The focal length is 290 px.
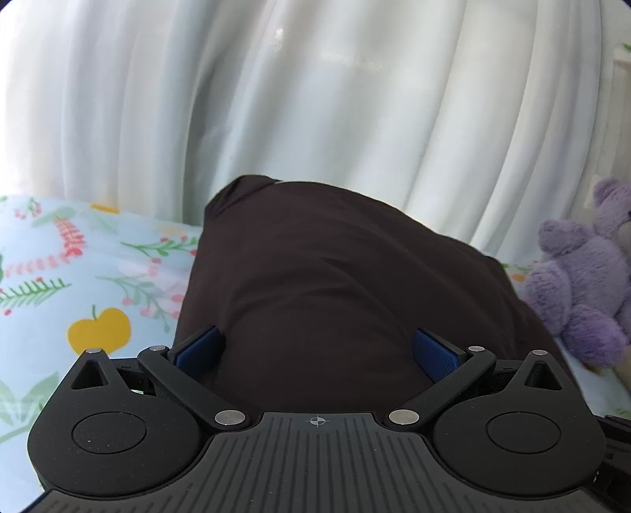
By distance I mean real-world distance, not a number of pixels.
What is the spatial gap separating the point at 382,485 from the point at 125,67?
523 mm

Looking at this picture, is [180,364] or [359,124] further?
[359,124]

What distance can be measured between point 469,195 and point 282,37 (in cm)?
43.4

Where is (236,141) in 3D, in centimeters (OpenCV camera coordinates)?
(-12.4, -18.8, 41.7)

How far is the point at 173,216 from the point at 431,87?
482 millimetres

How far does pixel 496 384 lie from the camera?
80 mm

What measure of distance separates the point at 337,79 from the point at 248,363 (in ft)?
1.349

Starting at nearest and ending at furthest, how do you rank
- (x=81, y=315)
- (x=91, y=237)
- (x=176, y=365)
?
(x=176, y=365) < (x=81, y=315) < (x=91, y=237)

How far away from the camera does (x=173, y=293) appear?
265mm

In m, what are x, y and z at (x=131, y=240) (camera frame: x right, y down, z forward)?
(-0.242, -0.029, 0.328)

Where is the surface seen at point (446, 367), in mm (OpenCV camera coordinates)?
(51, 41, 103)

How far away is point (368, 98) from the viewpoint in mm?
398

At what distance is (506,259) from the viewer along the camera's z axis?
61.1cm

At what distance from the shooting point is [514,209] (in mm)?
533

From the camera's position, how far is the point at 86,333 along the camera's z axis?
19.0 cm

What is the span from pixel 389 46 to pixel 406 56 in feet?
0.107

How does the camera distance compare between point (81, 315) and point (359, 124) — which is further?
point (359, 124)

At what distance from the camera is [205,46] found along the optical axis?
308mm

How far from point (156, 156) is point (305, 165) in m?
0.244

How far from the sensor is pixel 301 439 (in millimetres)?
54

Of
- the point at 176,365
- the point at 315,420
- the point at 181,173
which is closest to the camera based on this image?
the point at 315,420

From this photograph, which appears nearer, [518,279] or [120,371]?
[120,371]

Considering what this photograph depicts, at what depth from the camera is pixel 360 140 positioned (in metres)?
0.440
